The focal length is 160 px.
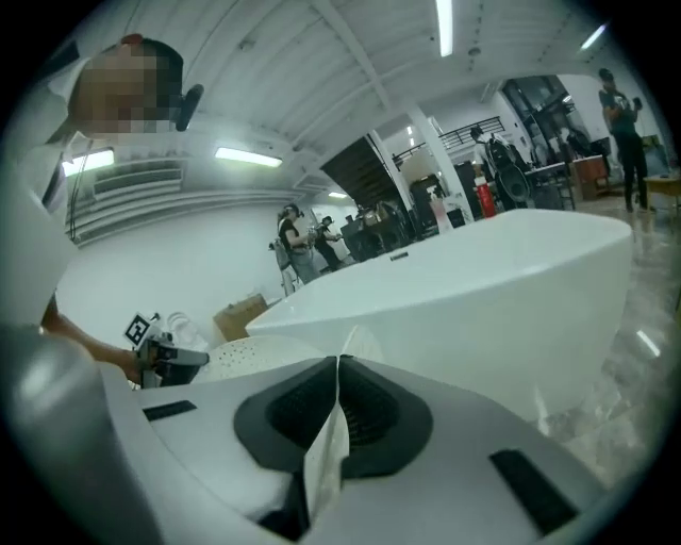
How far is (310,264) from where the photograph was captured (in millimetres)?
1882

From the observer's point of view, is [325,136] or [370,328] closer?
[370,328]

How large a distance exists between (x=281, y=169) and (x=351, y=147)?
159.7 cm

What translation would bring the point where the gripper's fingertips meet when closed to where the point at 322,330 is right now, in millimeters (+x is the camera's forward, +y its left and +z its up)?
(347, 49, -111)

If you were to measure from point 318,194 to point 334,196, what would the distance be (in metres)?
0.762

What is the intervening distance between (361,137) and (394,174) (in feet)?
3.580

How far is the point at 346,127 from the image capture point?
7.804 ft

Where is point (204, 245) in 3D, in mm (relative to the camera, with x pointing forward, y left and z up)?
(2165, 2284, 490)

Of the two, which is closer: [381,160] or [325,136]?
[325,136]

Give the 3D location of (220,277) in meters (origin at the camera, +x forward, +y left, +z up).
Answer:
(2.299, 2.021, -0.042)

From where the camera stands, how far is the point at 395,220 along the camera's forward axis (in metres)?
2.575

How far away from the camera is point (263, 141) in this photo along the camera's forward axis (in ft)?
6.308

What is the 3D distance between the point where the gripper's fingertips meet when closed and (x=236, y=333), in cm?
222.3

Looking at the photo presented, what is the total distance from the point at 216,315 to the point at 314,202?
4130mm

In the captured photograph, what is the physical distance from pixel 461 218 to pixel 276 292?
3.499 metres

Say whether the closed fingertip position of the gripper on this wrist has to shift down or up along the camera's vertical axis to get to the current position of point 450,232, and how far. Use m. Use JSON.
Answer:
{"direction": "up", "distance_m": 0.274}

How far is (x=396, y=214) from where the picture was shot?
103.49 inches

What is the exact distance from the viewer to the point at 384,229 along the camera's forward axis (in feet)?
8.875

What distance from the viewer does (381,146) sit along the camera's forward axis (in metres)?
2.845

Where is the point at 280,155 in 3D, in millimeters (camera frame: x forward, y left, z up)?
(2429, 1128, 2175)

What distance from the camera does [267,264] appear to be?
10.224ft

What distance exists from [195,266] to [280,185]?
255.0 centimetres

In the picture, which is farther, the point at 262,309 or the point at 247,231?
the point at 247,231

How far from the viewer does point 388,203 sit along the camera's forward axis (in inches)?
110.65

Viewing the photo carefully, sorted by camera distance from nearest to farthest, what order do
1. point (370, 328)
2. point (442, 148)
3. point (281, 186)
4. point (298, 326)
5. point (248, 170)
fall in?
point (370, 328) < point (298, 326) < point (442, 148) < point (248, 170) < point (281, 186)

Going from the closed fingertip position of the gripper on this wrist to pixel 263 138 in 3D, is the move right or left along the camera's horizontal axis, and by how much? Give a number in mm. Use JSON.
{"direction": "left", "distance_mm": 1109}

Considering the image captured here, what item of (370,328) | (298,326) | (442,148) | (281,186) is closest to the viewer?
(370,328)
